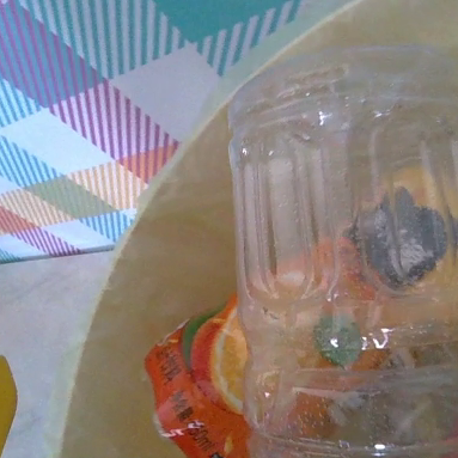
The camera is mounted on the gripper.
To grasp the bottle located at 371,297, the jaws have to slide right.
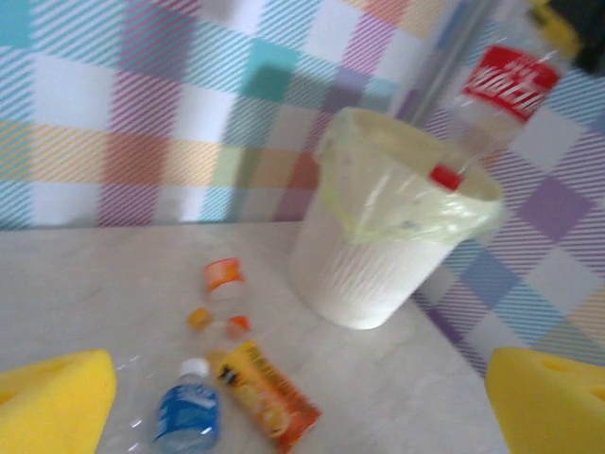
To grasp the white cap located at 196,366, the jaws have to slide left.
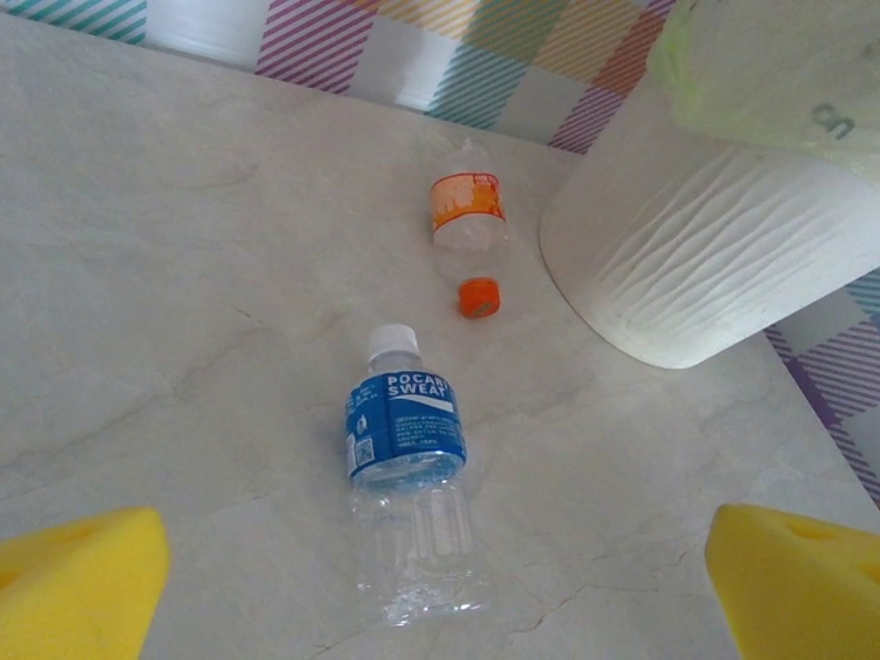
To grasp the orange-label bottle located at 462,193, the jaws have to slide right.
